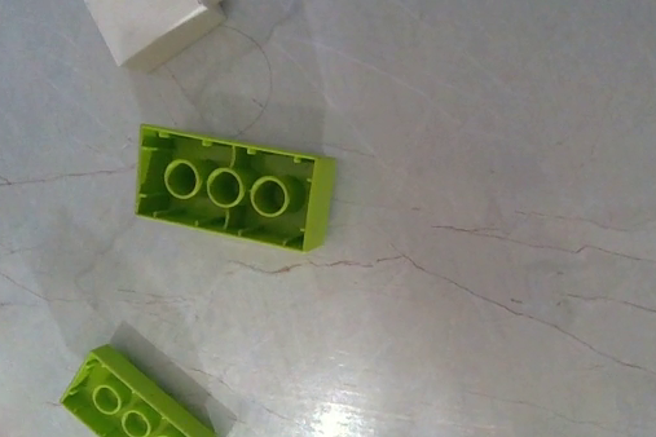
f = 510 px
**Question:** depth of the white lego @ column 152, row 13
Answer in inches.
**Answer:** 6.6 inches

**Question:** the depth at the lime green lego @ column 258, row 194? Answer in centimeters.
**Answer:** 16.9 centimeters

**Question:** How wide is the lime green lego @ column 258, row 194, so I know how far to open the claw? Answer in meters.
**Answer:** 0.031 meters

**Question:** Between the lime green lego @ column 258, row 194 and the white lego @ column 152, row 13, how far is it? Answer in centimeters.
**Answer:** 7.0 centimeters

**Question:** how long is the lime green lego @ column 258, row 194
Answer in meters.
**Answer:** 0.066 meters

